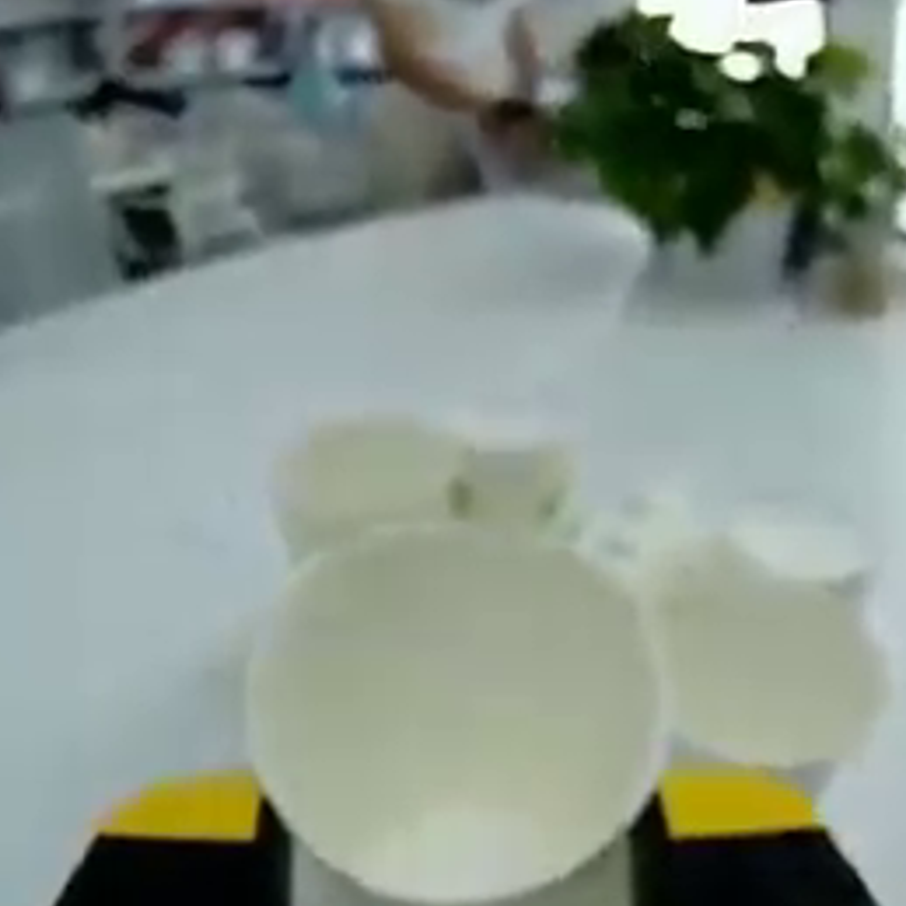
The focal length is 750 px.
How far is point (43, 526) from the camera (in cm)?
40.7
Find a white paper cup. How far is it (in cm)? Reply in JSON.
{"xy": [358, 470], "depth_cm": 28.6}
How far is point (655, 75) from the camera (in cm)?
62.5
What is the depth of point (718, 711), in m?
0.17
